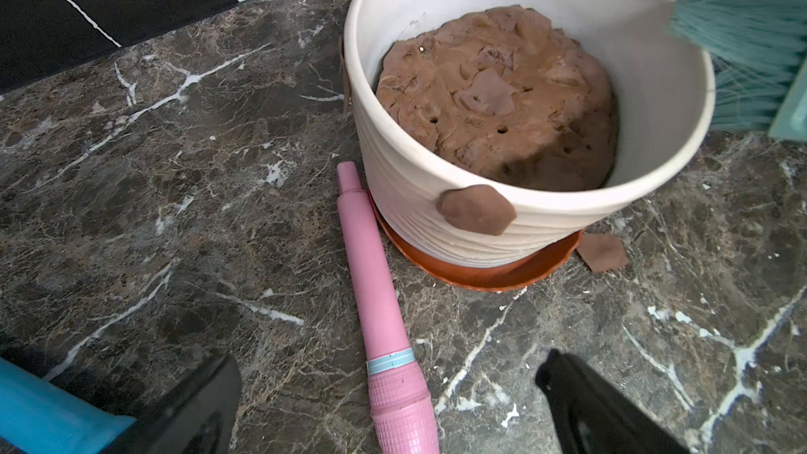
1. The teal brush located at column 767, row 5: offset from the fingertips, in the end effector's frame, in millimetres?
The hand-frame displacement from the fingertips to the teal brush located at column 767, row 5 is 192 mm to the right, 90 mm up and 122 mm forward.
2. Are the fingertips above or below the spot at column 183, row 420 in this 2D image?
The fingertips appear above the spot at column 183, row 420 in the 2D image.
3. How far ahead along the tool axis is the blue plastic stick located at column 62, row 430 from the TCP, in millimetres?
63 mm from the fingertips.
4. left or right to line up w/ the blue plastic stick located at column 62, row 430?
Left, I think.
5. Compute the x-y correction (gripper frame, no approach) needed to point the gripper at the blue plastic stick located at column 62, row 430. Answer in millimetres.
Move the gripper 224 mm to the left and 150 mm down.
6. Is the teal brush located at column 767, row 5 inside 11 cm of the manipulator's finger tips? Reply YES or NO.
NO
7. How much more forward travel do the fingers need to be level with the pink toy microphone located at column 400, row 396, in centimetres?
Approx. 7.5 cm.
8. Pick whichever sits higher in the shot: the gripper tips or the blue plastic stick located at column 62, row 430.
The gripper tips are higher in the shot.
